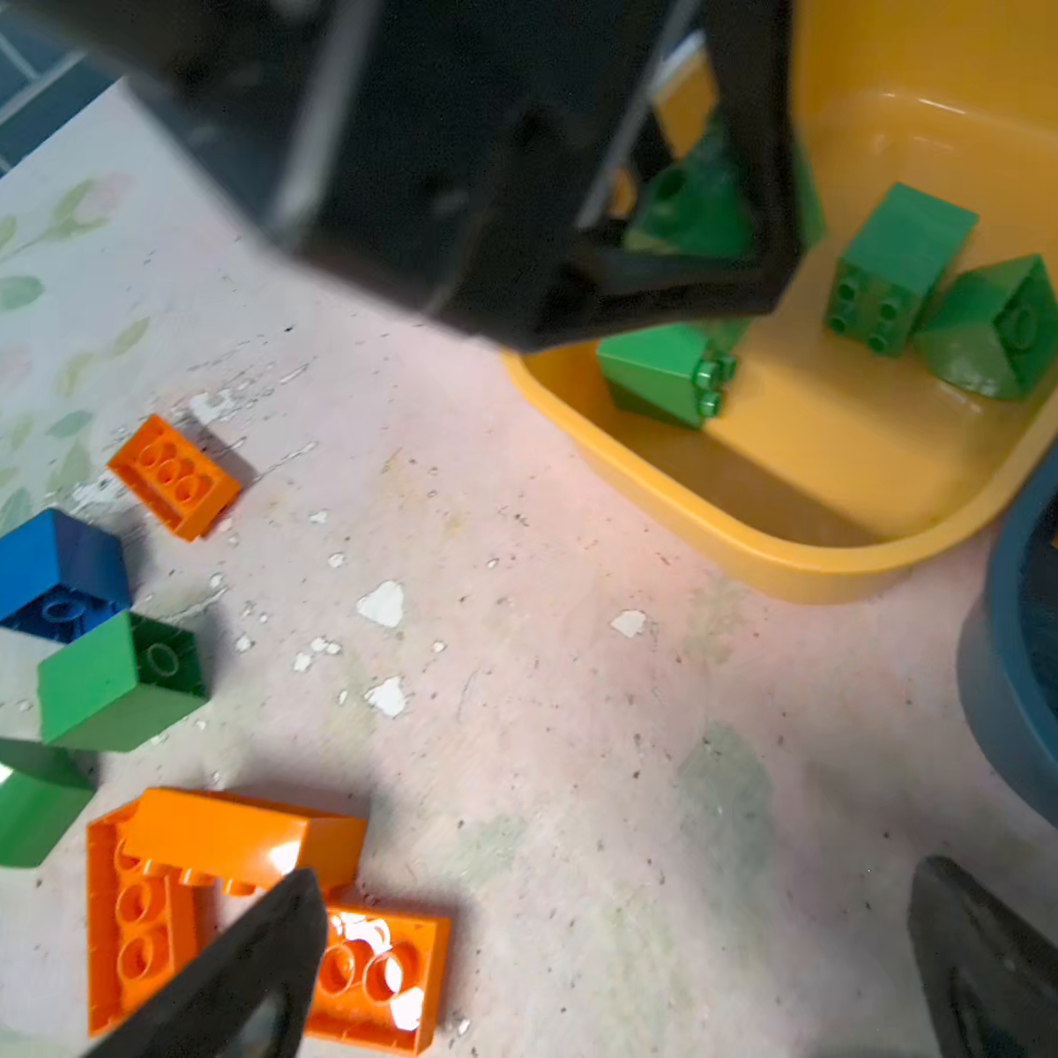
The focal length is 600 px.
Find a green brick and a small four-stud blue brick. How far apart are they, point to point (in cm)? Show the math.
Green brick: at (122, 681), depth ≈ 21.3 cm
Small four-stud blue brick: at (57, 563), depth ≈ 24.1 cm
Gap across the image ≈ 6.2 cm
Depth gap = 24.1 − 21.3 = 2.8 cm
Distance = √(gap across the image² + depth gap²) = √(6.2² + 2.8²) = 6.8 cm
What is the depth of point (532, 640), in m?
0.220
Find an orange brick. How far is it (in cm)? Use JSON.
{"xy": [163, 468], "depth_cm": 27.5}
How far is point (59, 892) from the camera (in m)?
0.222
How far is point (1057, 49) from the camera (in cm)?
22.6
